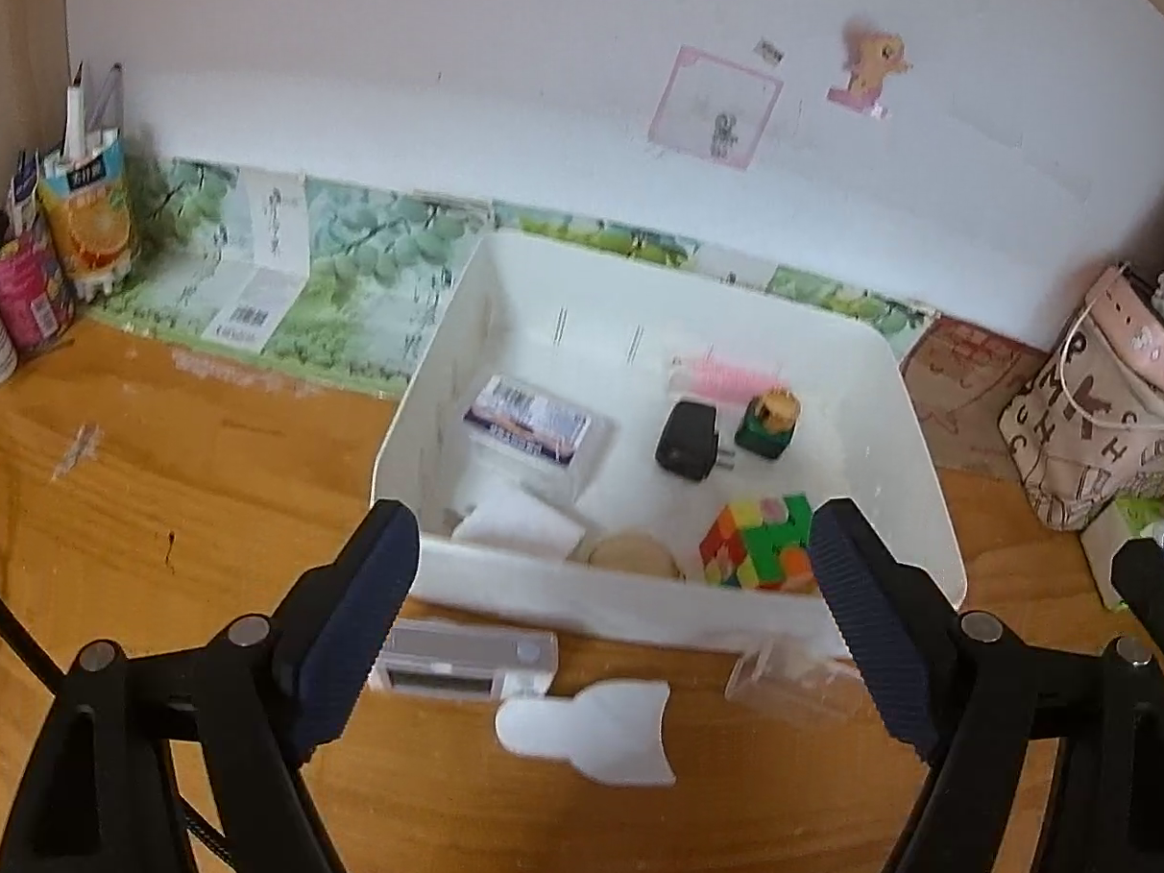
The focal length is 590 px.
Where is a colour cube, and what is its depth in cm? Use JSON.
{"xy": [756, 541], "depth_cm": 30.1}
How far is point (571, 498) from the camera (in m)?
0.353
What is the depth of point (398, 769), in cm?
21.6
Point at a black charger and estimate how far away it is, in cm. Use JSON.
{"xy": [689, 449], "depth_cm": 38.2}
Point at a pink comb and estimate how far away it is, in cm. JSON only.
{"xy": [722, 377], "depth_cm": 44.4}
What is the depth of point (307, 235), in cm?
42.9
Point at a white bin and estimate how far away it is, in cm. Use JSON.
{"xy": [914, 440], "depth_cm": 35.1}
